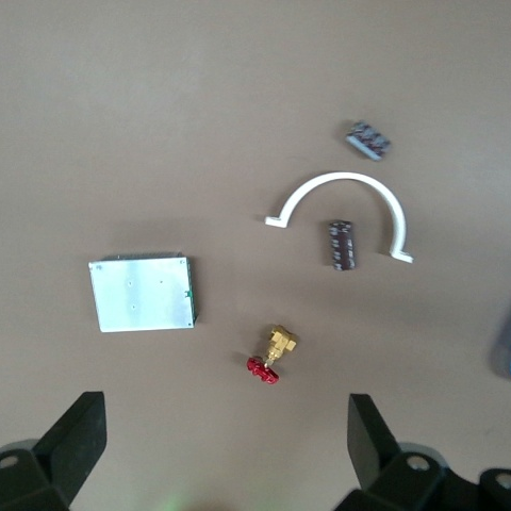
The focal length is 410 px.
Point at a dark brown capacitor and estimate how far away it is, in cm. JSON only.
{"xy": [340, 228], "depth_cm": 53.4}
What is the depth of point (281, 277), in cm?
57.7
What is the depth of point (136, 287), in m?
0.55
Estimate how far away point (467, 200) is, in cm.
54.5
